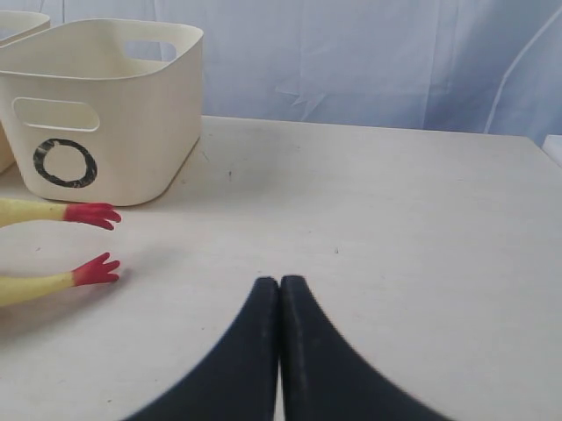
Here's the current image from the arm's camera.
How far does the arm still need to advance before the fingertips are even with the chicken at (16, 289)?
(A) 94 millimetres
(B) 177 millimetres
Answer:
B
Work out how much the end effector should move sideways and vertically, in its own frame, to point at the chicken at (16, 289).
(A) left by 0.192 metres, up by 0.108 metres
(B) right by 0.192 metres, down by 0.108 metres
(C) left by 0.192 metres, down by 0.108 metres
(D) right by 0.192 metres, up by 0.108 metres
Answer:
C
